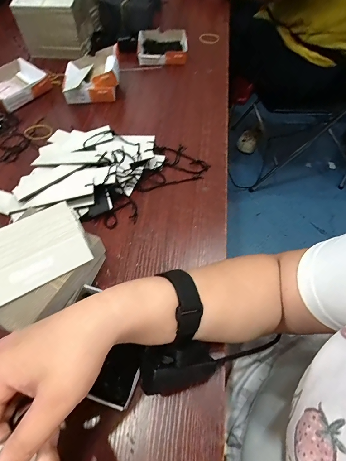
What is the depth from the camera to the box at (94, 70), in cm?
58.2
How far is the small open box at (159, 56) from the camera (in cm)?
67.8
